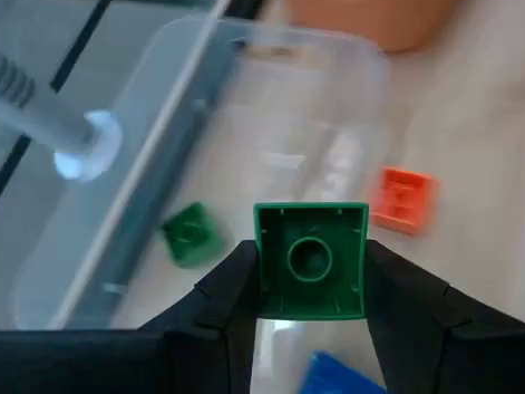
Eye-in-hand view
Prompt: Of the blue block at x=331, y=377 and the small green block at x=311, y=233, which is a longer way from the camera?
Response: The blue block

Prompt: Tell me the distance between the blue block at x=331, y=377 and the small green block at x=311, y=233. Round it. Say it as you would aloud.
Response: Five inches

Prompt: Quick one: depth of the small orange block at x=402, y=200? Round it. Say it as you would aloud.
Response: Eight inches

